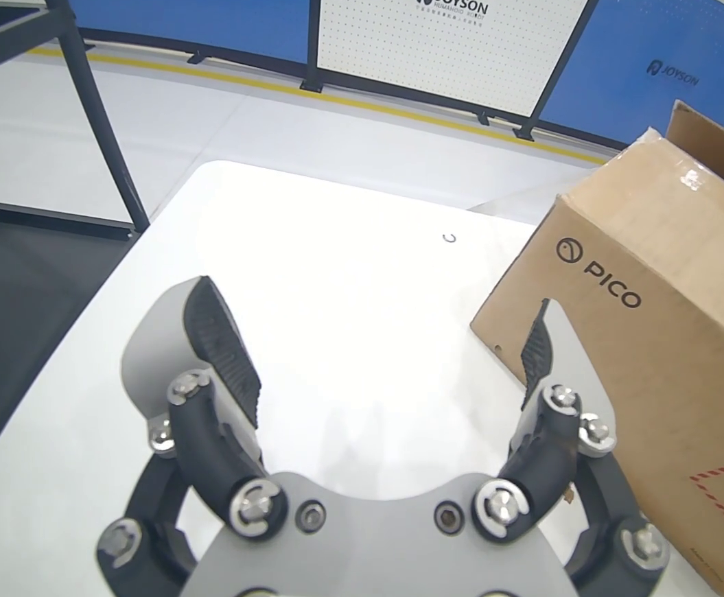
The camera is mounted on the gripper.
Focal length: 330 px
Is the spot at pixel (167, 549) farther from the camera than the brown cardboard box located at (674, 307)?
Nope.
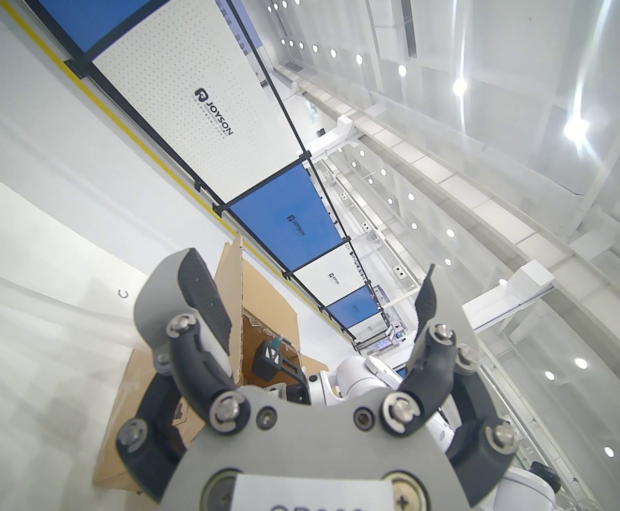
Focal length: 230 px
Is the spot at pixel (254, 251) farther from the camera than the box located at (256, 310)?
Yep.
